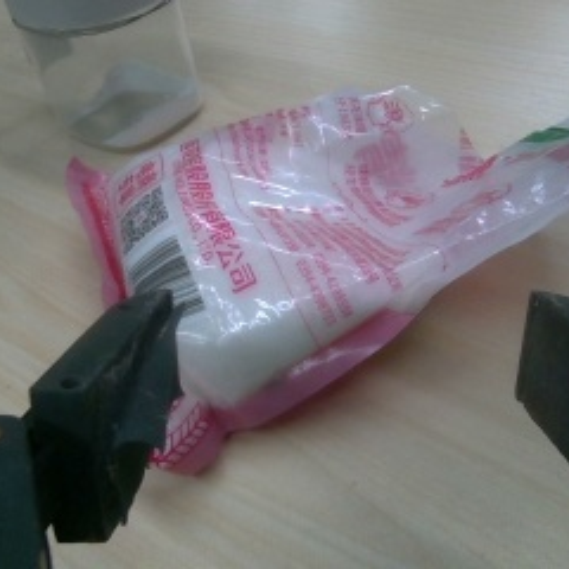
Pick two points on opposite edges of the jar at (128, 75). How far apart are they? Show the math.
Real size ≈ 8.2 cm
Endpoints: (39, 75), (195, 75)
Size in pixels = 195 − 39 = 156 px
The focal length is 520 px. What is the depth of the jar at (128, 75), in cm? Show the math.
Distance = focal length × real size / size in pixels = 520 × 8.2 / 156 = 27.3 cm
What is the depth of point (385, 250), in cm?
15.6
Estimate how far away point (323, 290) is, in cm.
14.3
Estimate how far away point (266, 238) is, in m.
0.155
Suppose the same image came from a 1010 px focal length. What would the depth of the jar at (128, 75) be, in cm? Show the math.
Distance = focal length × real size / size in pixels = 1010 × 8.2 / 156 = 53.1 cm
